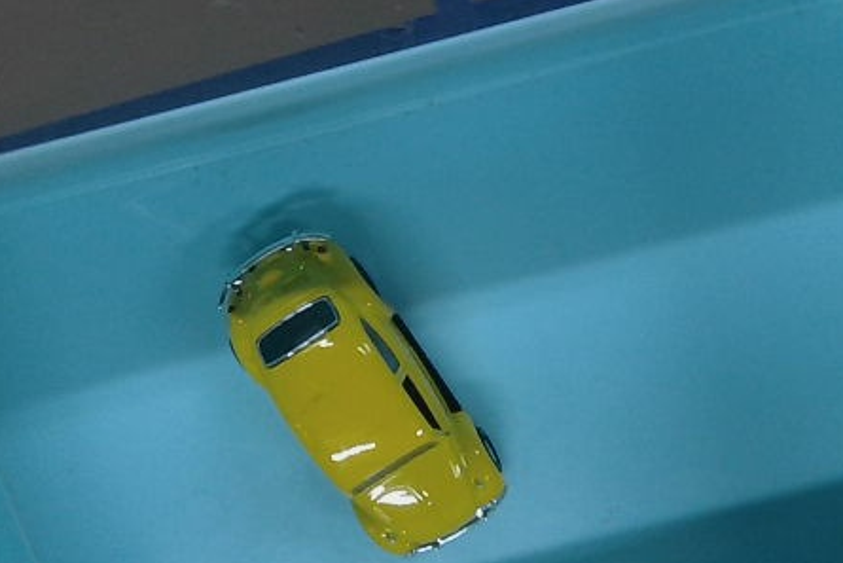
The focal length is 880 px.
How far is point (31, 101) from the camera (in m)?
0.258
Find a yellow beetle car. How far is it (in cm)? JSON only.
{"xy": [340, 363], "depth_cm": 23.9}
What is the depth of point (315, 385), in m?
0.241
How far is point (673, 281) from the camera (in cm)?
27.4
